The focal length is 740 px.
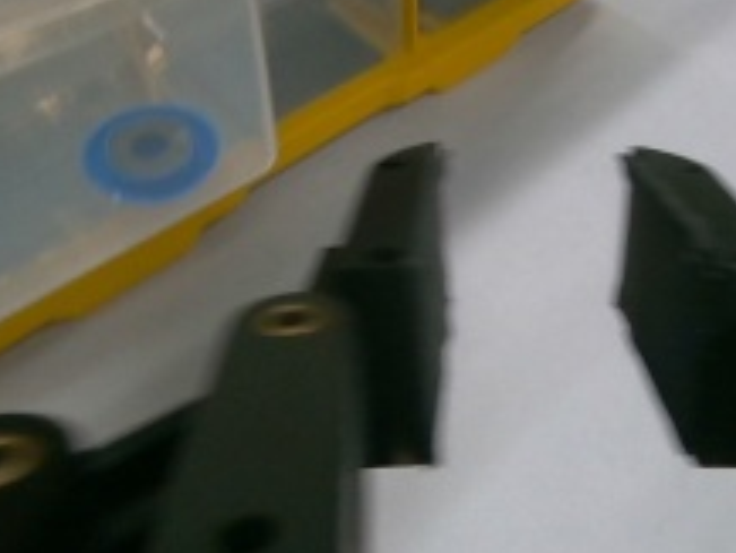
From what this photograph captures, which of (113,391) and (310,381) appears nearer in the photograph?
(310,381)

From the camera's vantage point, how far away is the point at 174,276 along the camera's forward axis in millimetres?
306

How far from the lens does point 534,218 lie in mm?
314

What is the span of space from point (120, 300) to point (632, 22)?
298mm

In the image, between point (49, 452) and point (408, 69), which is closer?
point (49, 452)

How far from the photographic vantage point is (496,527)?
0.24 m

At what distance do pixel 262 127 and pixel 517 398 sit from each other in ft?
0.48

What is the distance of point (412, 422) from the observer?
9.6 cm

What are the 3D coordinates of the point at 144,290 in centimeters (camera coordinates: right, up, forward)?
(-8.5, -0.5, 30.3)

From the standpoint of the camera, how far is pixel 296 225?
0.32m

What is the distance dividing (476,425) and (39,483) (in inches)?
8.15

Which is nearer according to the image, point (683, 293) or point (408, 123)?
point (683, 293)

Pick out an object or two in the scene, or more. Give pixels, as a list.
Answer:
- small blue ring (150, 154)

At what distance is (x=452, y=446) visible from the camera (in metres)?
0.26

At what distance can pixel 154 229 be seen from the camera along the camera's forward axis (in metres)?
0.17

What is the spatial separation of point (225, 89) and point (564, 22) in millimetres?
294

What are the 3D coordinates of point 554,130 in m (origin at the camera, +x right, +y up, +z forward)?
(0.090, 0.070, 0.345)

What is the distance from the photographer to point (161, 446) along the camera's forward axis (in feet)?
0.26
